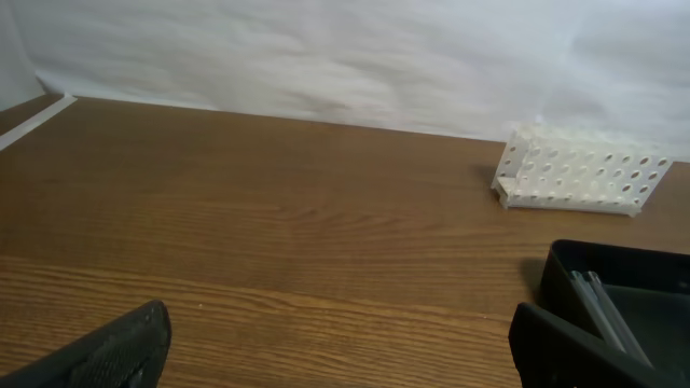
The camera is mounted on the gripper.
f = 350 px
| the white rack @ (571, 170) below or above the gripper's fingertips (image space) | Above. |
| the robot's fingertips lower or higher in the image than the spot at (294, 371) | Higher. |
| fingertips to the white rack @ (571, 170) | 44.2 centimetres. |
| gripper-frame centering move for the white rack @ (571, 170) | Right by 27.8 centimetres / down by 8.8 centimetres. |
